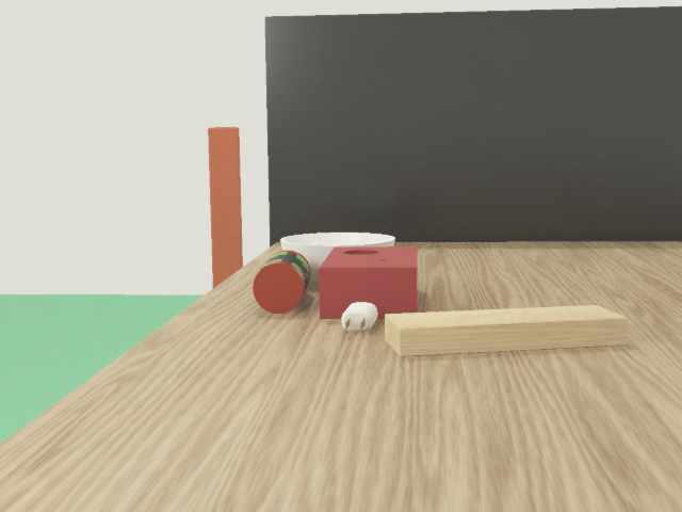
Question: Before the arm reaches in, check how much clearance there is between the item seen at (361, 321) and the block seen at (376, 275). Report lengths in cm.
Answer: 1.8

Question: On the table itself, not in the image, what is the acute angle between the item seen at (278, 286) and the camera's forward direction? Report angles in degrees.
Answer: 2

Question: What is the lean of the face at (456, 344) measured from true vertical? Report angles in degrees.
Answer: 0

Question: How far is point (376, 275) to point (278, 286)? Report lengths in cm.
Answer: 9.8

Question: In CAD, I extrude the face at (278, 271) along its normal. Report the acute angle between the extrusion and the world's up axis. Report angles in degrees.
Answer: 90

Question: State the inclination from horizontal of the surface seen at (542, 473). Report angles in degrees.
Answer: 0

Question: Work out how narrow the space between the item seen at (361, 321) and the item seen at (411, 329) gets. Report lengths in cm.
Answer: 2.4

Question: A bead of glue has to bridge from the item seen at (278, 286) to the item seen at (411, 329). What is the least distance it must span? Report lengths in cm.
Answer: 13.9

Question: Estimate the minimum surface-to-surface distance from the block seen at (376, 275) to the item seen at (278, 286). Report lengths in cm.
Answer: 1.7

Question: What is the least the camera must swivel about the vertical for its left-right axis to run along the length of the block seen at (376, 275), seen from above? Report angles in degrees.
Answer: 85

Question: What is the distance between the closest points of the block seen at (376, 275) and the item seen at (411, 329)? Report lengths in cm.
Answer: 8.0

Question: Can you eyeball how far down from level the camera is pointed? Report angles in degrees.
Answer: 8

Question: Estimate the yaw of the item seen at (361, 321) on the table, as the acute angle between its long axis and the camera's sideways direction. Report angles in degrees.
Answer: 80

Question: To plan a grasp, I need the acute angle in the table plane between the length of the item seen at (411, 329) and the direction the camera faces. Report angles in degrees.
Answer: 81

